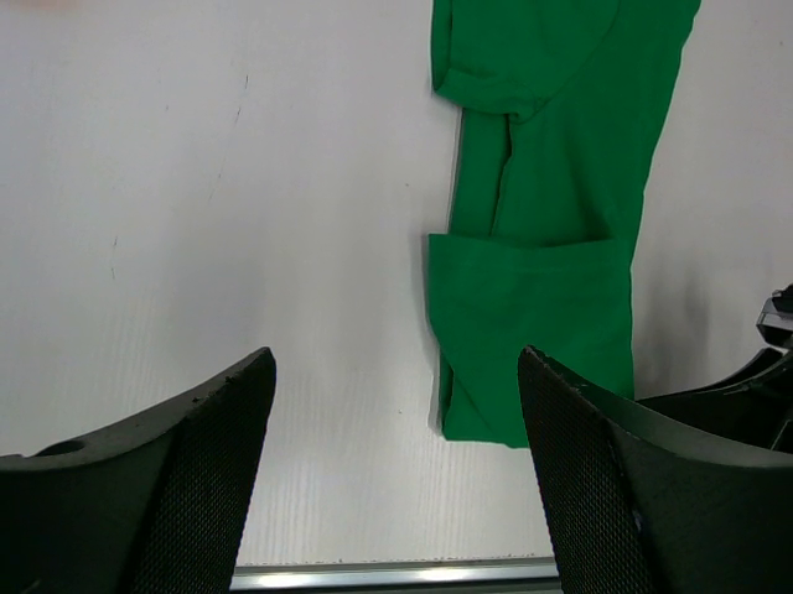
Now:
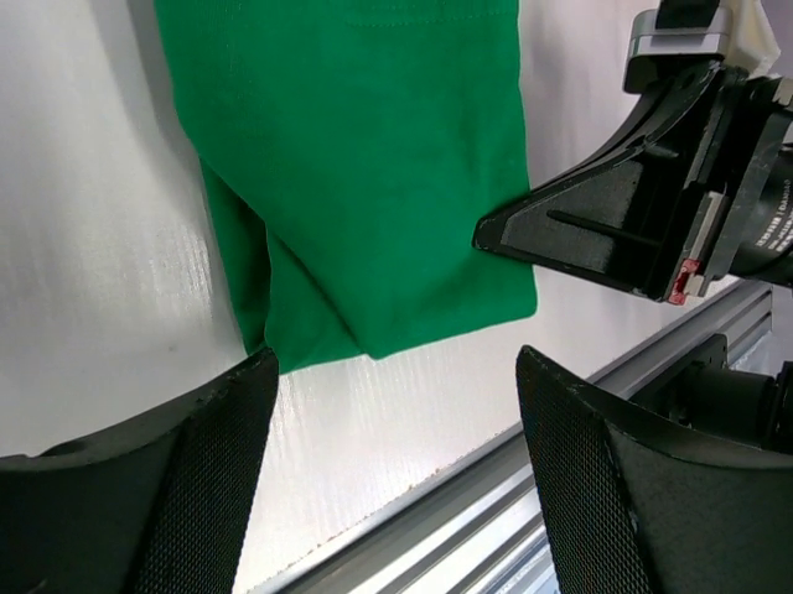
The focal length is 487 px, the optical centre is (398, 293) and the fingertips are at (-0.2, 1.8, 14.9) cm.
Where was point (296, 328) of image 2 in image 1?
[458, 418]
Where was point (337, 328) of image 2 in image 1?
[482, 425]
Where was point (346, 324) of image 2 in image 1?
[485, 428]
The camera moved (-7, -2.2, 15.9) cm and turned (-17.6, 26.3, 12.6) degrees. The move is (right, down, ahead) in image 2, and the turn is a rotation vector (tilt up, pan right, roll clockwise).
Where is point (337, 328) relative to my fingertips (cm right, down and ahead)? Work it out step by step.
Match in image 1: (482, 425)
Lens distortion: small
With the camera's turn undone = (482, 425) rotated by (17.6, -26.3, -12.6) degrees = (265, 276)
Parallax in x = 265 - 337 = -72 px
Pixels from centre = 265 - 398 = -133 px
Depth = (focal length · move right - pixels from centre · move ahead) / parallax = (487 · (-7) - (-133) · 15.9) / (-72) = (-3409 - (-2114.7)) / (-72) = -1294.3 / (-72) = 18.0 cm
Right of the camera = (x - centre x) · depth / focal length = (337 - 398) · 18.0 / 487 = -2.3 cm
Down from the camera = (y - centre y) · depth / focal length = (328 - 293) · 18.0 / 487 = 1.3 cm
From the fingertips = (right, down, depth) - fingertips = (-2.3, 1.3, 18.0) - (-0.2, 1.8, 14.9) = (-2.1, -0.5, 3.1) cm
If I closed now, would that point be between the fingertips? no
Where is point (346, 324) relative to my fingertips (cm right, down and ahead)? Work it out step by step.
Match in image 1: (485, 428)
Lens distortion: small
With the camera's turn undone = (485, 428) rotated by (17.6, -26.3, -12.6) degrees = (268, 278)
Parallax in x = 268 - 346 = -78 px
Pixels from centre = 268 - 398 = -130 px
Depth = (focal length · move right - pixels from centre · move ahead) / parallax = (487 · (-7) - (-130) · 15.9) / (-78) = (-3409 - (-2067)) / (-78) = -1342 / (-78) = 17.2 cm
Right of the camera = (x - centre x) · depth / focal length = (346 - 398) · 17.2 / 487 = -1.8 cm
Down from the camera = (y - centre y) · depth / focal length = (324 - 293) · 17.2 / 487 = 1.1 cm
From the fingertips = (right, down, depth) - fingertips = (-1.8, 1.1, 17.2) - (-0.2, 1.8, 14.9) = (-1.6, -0.7, 2.3) cm
If I closed now, would that point be between the fingertips? no
